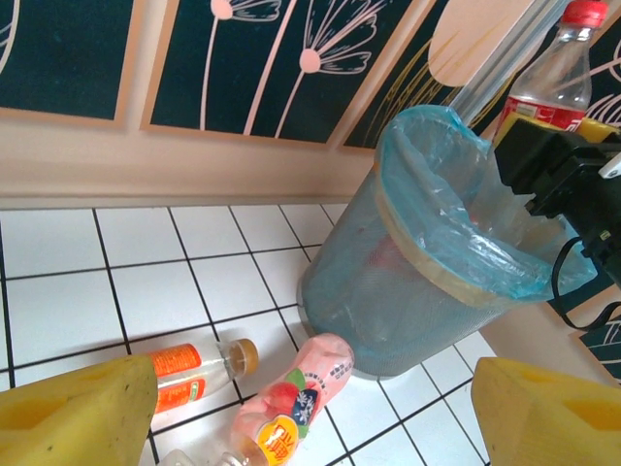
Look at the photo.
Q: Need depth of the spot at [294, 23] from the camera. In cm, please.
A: 48.1 cm
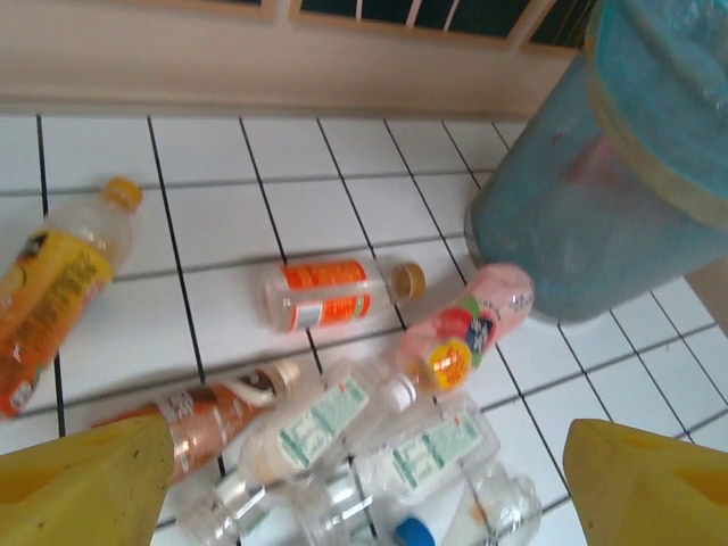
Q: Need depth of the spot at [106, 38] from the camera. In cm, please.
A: 44.4 cm
